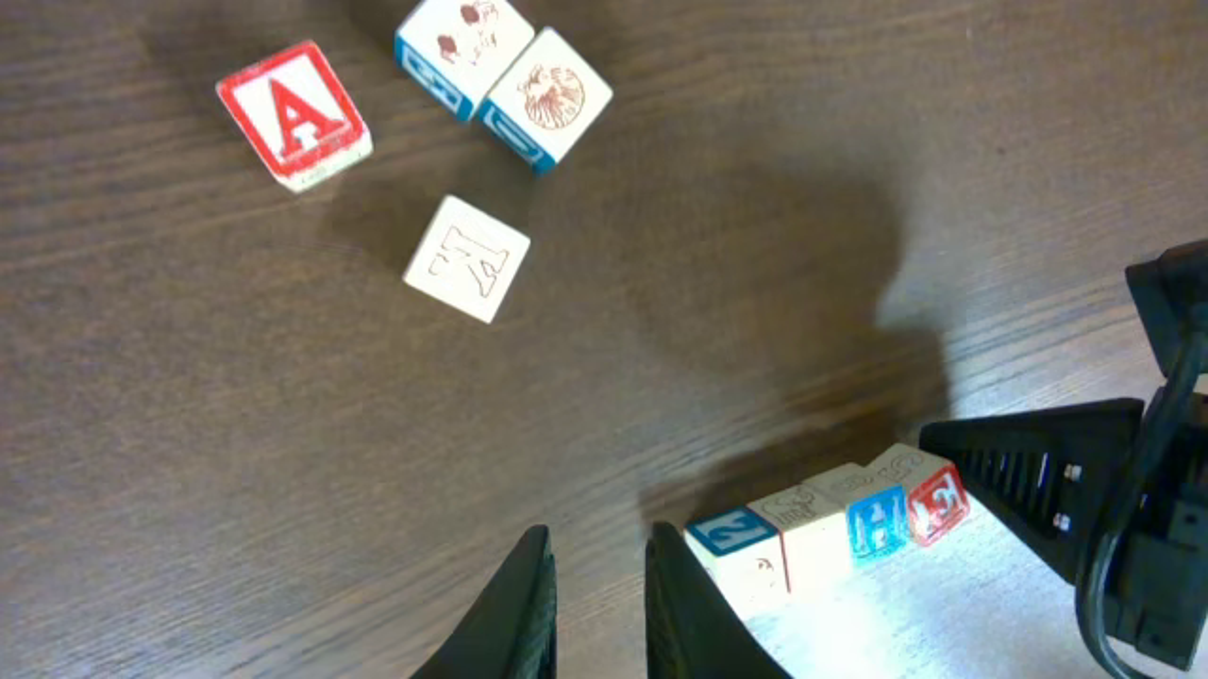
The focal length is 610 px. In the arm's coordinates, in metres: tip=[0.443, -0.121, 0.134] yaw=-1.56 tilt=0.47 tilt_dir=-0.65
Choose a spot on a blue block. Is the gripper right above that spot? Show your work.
Blue block: pixel (878, 525)
Going straight down, the gripper lands at: (488, 395)
Error right in the picture ~ 0.159 m
Error up in the picture ~ -0.058 m
Picture right, in the arm's axes = (cos(yaw), sin(yaw)) = (cos(-1.56), sin(-1.56)) = (0.011, -1.000)
Picture up, in the arm's axes = (-sin(yaw), cos(yaw)) = (1.000, 0.011)
Move = error right * picture right + error up * picture up = 0.159 * (0.011, -1.000) + (-0.058) * (1.000, 0.011) = (-0.056, -0.160) m
Goal = tip + move = (0.443, -0.121) + (-0.056, -0.160) = (0.387, -0.281) m
Length of the move = sqrt((-0.056)**2 + (-0.160)**2) = 0.170 m
Lined up (within 0.02 m)? 0.170 >= 0.02, so no
